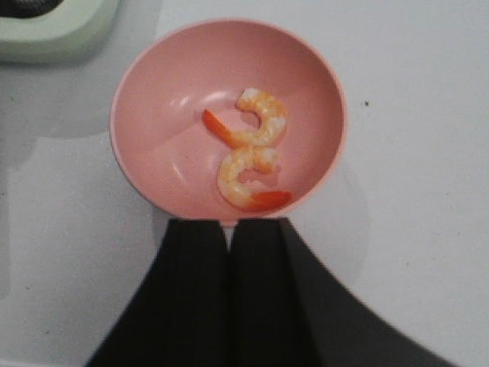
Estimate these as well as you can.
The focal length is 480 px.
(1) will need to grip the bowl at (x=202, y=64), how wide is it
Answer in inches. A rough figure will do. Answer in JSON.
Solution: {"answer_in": 5}
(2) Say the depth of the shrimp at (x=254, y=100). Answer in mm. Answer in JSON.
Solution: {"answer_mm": 321}
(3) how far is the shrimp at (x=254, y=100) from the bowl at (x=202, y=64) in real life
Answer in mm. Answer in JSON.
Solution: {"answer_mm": 42}
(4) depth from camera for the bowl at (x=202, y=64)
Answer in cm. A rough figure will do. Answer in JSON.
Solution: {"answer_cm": 32}
